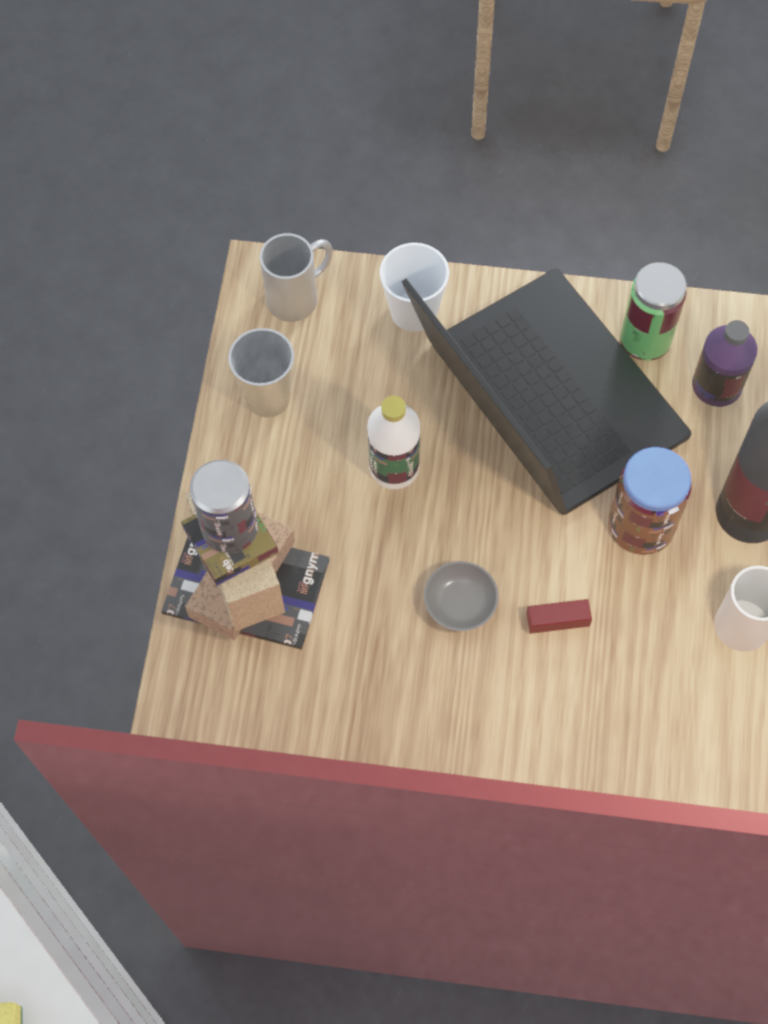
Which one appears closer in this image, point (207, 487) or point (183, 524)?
point (207, 487)

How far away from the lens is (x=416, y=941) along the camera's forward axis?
2.223 m

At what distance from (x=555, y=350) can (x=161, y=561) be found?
3.373 ft

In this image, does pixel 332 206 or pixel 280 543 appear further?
pixel 332 206

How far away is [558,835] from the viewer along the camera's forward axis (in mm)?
1524

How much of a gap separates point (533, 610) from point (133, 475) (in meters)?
1.199

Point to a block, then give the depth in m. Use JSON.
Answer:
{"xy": [559, 616], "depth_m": 1.949}

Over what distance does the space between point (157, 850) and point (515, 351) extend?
2.641 feet

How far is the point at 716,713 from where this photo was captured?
192.4 centimetres

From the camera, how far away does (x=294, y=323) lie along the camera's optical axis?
2.158 metres

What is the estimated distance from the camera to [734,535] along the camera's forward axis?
6.596ft

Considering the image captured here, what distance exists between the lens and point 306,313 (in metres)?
2.152

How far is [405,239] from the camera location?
314.5 cm

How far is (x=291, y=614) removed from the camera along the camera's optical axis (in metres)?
1.974

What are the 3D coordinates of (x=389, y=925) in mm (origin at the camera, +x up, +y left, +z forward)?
(-560, -7, 2130)

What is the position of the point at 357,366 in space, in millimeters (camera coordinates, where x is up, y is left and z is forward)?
(197, 36, 2129)

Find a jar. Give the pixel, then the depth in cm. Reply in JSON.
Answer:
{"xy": [653, 311], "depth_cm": 201.2}

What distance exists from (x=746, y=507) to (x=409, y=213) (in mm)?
1429

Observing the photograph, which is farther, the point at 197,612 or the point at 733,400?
the point at 733,400
